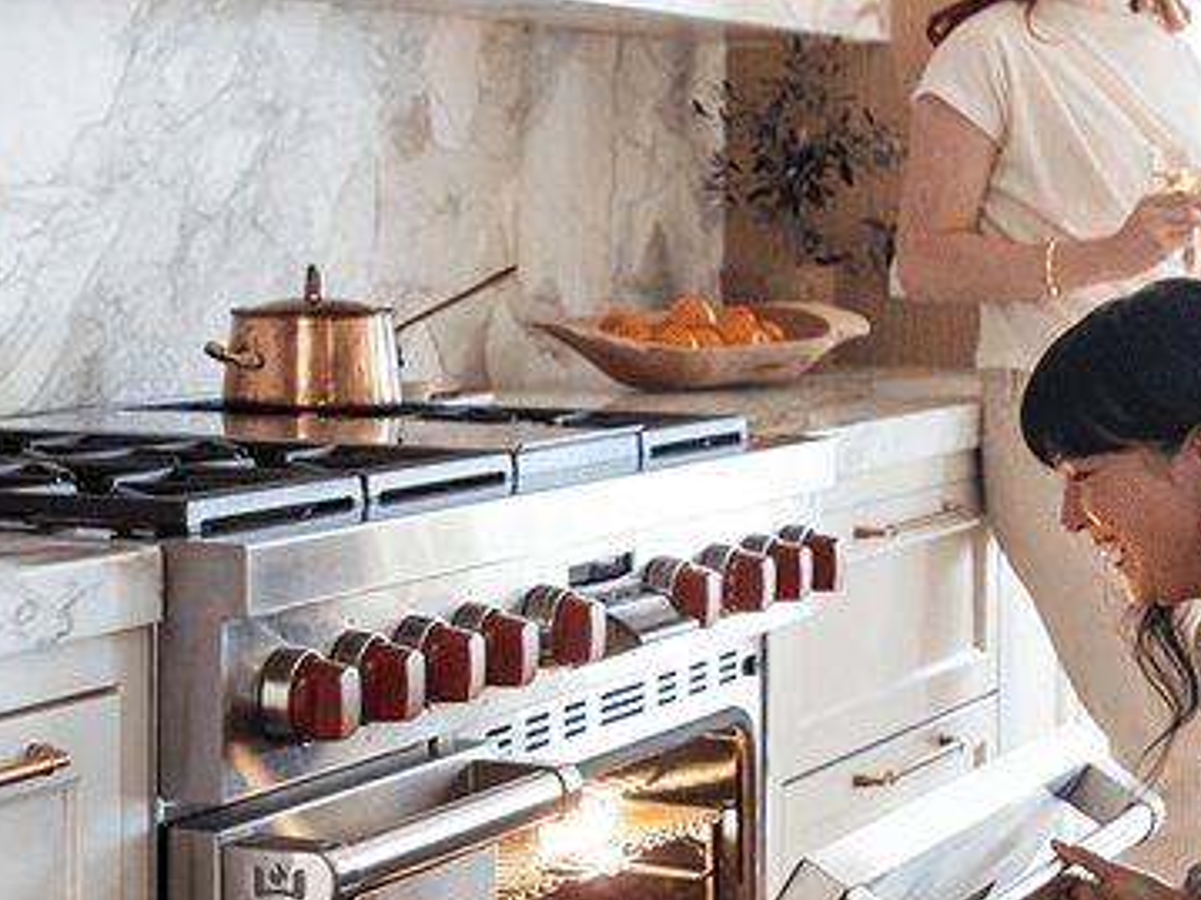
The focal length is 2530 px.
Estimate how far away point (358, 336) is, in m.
2.525
